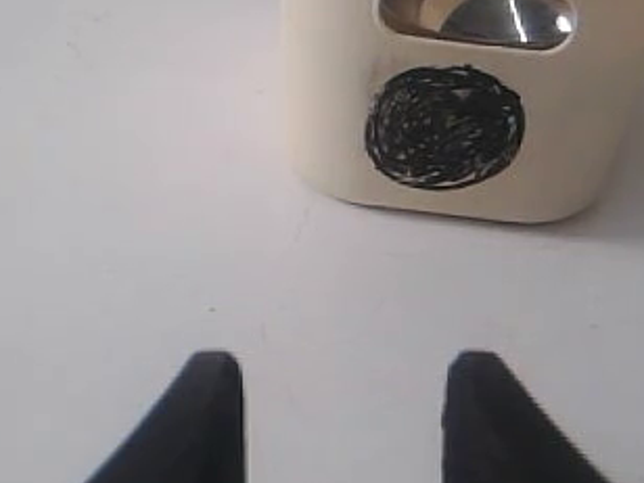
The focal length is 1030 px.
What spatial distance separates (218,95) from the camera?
0.557 m

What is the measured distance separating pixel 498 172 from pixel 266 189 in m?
0.109

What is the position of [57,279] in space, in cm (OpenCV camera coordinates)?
(-10.6, 1.5, 41.7)

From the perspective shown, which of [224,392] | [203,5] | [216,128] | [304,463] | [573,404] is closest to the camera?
[224,392]

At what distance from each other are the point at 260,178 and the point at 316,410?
15.2 cm

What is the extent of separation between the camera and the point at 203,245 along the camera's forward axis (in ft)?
1.454

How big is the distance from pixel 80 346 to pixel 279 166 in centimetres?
15.3

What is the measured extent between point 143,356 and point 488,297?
0.143 m

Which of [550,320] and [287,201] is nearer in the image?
[550,320]

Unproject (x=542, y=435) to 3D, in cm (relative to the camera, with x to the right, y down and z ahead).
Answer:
(2.0, 1.8, 9.7)

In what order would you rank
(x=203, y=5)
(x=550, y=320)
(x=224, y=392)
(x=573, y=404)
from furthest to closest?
1. (x=203, y=5)
2. (x=550, y=320)
3. (x=573, y=404)
4. (x=224, y=392)

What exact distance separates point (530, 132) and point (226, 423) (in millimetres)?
352

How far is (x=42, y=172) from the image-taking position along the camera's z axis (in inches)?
18.89

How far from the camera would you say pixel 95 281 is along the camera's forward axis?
0.417m

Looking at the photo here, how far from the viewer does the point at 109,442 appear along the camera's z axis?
350 mm

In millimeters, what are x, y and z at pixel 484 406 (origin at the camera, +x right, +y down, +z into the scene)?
(16, 16, 103)

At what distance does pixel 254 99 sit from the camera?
1.825 feet

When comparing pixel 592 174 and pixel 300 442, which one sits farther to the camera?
pixel 592 174

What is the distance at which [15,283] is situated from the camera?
41.2 centimetres

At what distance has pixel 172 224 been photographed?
454 mm

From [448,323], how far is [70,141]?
0.695 ft

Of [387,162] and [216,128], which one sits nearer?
[387,162]

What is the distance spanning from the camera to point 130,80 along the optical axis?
1.846ft
